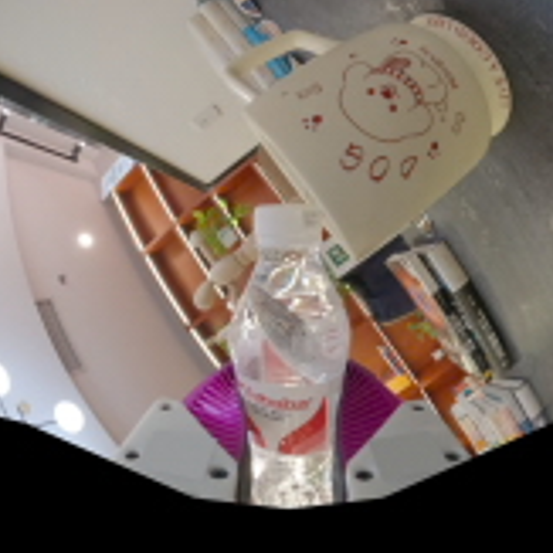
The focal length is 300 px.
[request] What depth does the camera see the spot at pixel column 117, row 334 at?
1) 1.94 metres
2) 1.32 metres
[reply] 1) 1.94 metres
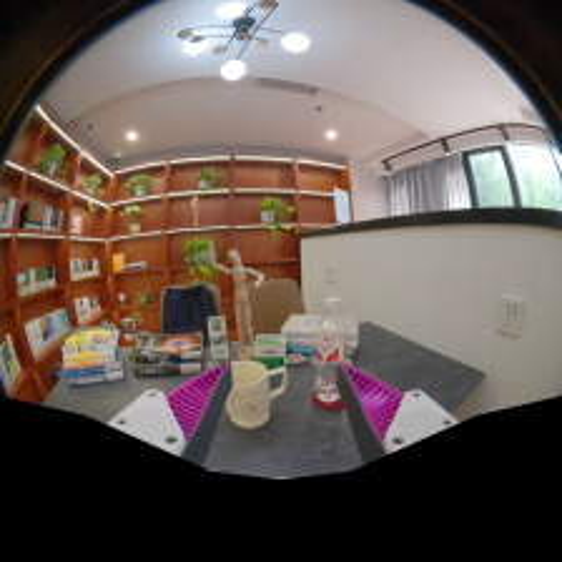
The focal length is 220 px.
[request] What depth does the camera see the spot at pixel column 372, row 149 at?
1) 1.10 metres
2) 1.61 metres
3) 0.75 metres
4) 2.35 metres
[reply] 4) 2.35 metres
